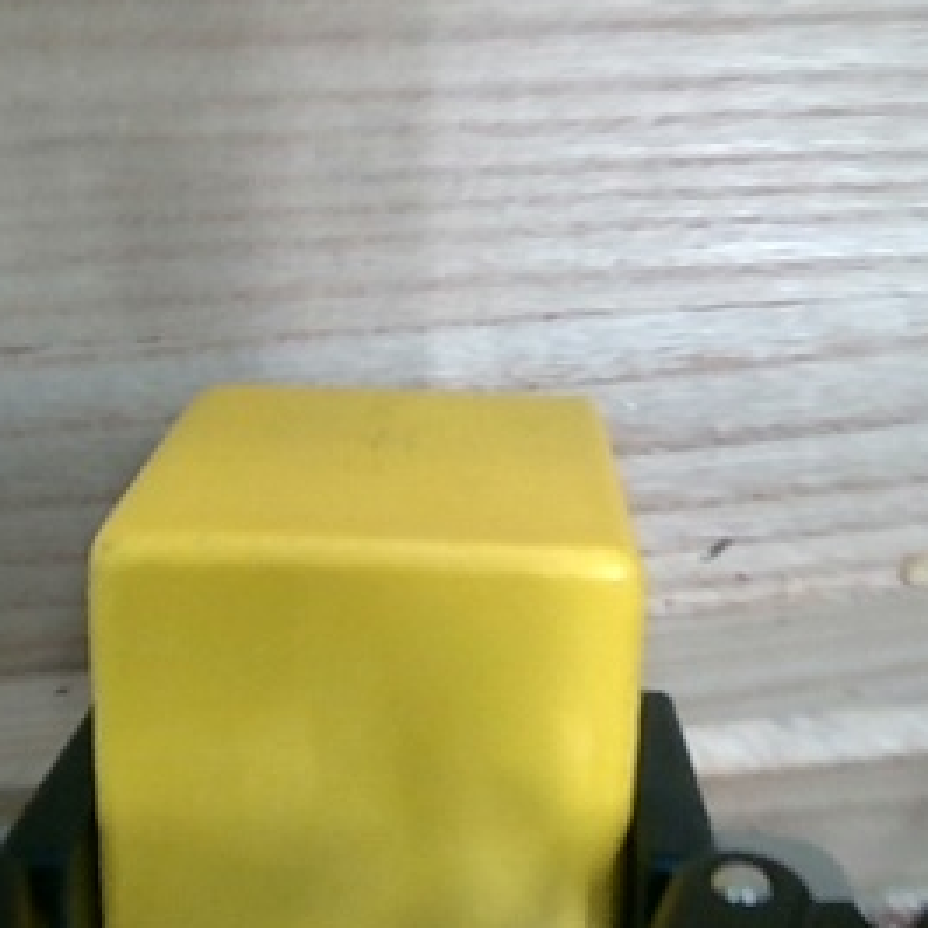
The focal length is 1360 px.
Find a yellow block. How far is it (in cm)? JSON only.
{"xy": [369, 600], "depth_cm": 11.9}
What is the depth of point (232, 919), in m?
0.124
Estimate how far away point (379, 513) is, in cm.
12.7
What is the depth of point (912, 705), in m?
0.198
